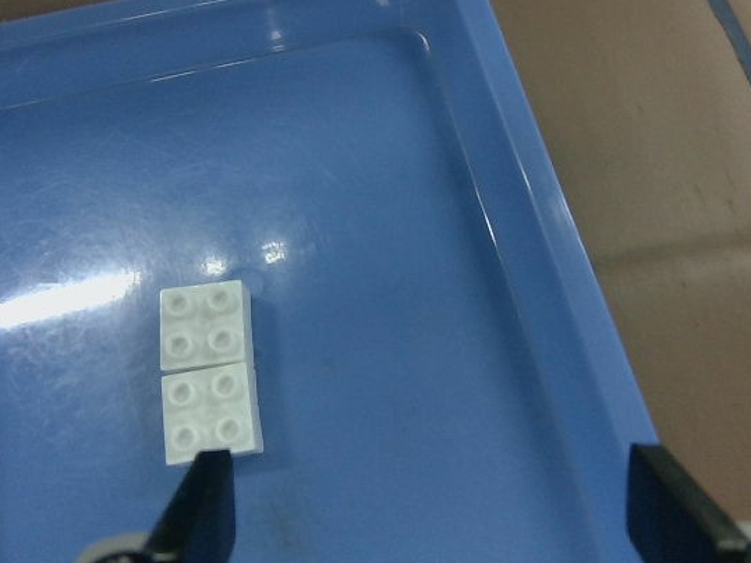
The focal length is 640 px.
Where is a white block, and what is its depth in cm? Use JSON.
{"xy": [211, 403], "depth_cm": 26.5}
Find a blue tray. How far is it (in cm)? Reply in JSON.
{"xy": [312, 131], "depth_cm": 33.4}
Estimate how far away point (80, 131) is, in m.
0.35
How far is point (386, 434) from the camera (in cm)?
28.5
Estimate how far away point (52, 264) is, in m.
0.32
